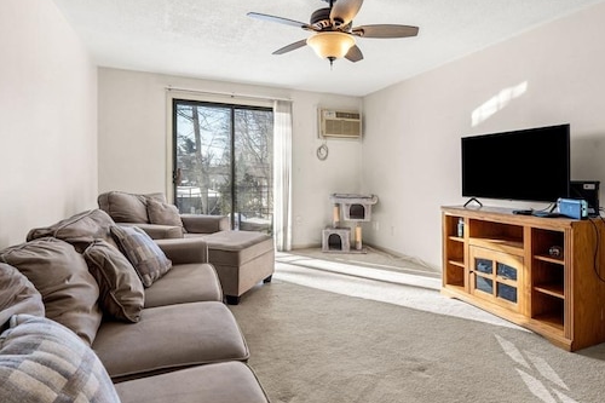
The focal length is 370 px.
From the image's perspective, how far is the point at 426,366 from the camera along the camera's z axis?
2194 millimetres

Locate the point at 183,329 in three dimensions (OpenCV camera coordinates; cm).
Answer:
(-50, 54, 163)

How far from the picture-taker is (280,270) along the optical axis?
4424mm

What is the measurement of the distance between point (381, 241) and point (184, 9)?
3915 millimetres

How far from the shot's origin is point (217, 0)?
2690 mm

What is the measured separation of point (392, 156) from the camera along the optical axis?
16.6ft

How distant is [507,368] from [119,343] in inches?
81.6

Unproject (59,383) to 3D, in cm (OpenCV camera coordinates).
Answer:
(-52, 39, 86)

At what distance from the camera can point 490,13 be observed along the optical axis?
273 cm

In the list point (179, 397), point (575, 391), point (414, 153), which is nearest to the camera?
point (179, 397)

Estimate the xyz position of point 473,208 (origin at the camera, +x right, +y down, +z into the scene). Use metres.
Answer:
(1.54, 0.06, 3.20)

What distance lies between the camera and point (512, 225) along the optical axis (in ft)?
10.5

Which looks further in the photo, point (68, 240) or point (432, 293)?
point (432, 293)

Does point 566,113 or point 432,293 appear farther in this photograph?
point 432,293

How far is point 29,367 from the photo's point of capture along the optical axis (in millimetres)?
831

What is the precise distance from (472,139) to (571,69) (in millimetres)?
915

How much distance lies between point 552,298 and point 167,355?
2.75 m

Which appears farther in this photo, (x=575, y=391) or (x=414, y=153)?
(x=414, y=153)

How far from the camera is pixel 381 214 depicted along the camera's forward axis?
17.7 feet

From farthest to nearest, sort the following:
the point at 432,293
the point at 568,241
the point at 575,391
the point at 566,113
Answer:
the point at 432,293 → the point at 566,113 → the point at 568,241 → the point at 575,391

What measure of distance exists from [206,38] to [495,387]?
11.6ft

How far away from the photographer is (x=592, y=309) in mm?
2366

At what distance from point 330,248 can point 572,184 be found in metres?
3.49
